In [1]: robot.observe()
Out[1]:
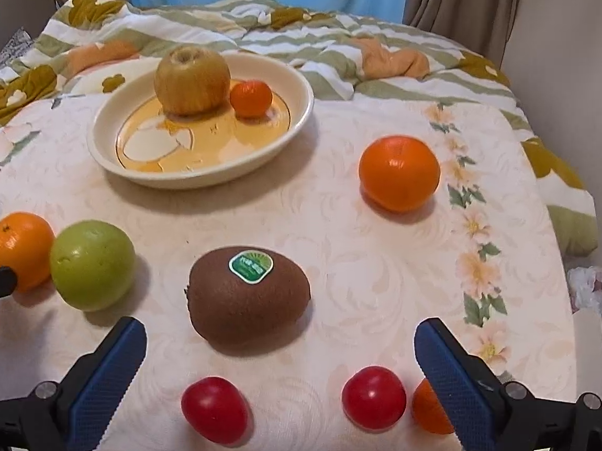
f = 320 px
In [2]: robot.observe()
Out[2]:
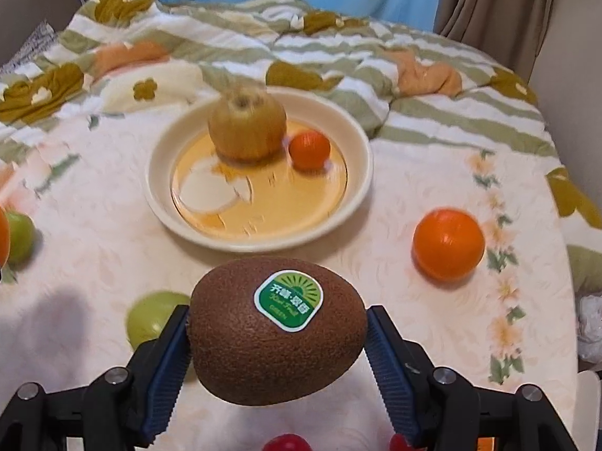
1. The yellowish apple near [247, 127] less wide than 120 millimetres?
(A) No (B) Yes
(B)
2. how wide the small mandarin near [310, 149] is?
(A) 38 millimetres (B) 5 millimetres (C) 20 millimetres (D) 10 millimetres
(A)
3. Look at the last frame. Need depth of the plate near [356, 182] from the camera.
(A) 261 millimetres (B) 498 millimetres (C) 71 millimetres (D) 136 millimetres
(A)
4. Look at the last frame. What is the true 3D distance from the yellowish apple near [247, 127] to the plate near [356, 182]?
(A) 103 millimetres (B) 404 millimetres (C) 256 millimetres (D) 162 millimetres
(A)
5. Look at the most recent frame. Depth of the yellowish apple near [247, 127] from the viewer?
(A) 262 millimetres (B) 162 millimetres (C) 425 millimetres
(A)
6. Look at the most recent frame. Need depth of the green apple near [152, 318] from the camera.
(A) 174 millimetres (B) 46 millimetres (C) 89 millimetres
(A)
